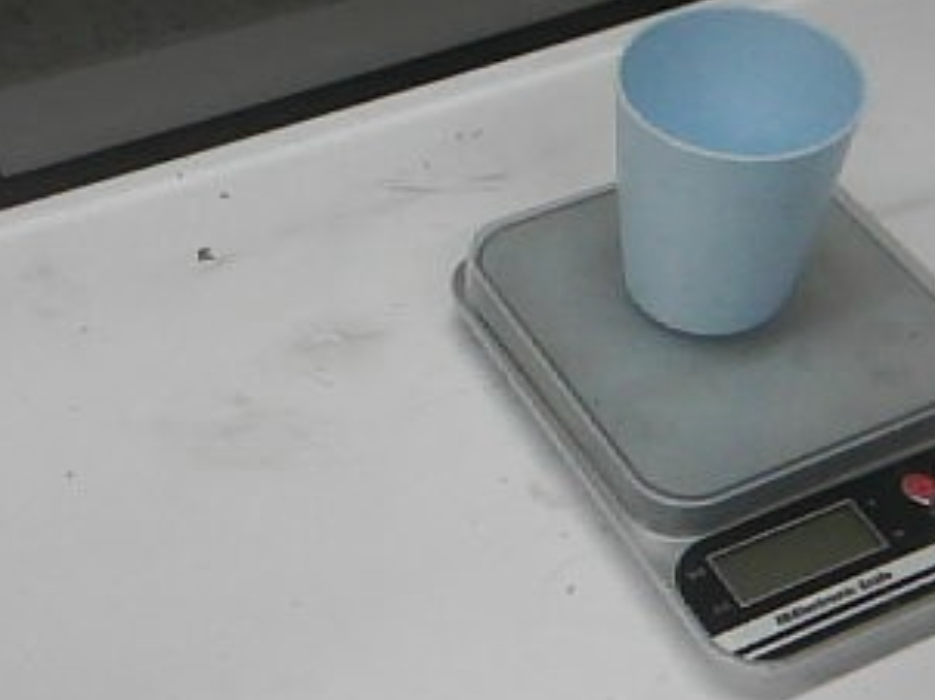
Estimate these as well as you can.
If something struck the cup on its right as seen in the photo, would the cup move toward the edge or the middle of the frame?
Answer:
the middle
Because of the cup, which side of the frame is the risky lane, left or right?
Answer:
right
